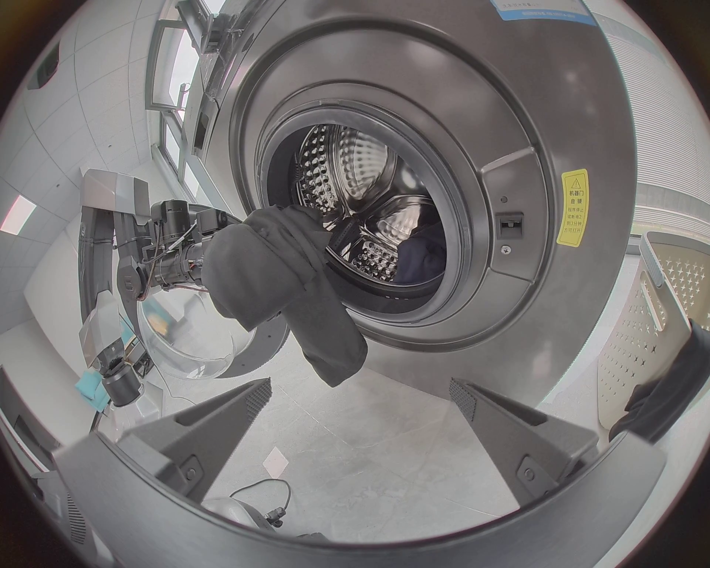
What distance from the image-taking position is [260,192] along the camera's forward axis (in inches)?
10.56

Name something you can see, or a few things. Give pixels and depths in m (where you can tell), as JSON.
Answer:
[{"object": "dark cloth", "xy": [670, 392]}, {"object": "dark grey garment", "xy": [273, 273], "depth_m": 0.177}, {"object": "laundry basket", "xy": [658, 310]}]

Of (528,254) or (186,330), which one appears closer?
(528,254)

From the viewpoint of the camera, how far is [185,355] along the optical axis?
1.236 ft

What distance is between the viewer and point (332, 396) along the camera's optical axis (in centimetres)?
56.7

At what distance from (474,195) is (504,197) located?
0.02 m

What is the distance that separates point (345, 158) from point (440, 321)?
0.47 m

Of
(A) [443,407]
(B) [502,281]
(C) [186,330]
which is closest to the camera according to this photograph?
(B) [502,281]

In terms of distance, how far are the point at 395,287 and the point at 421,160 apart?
26.1 cm

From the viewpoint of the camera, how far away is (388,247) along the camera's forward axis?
23.10 inches

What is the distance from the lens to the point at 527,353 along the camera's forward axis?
0.17 meters

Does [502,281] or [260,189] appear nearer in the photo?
[502,281]

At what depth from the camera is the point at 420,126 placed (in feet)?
0.36

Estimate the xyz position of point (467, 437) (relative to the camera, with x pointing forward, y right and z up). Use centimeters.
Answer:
(32.5, 25.7, -35.4)

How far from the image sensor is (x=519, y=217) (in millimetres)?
110

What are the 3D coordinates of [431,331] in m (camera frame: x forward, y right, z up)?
(0.269, 0.112, -0.071)

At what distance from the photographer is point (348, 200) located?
0.57 metres

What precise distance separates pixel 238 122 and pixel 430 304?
1.163ft
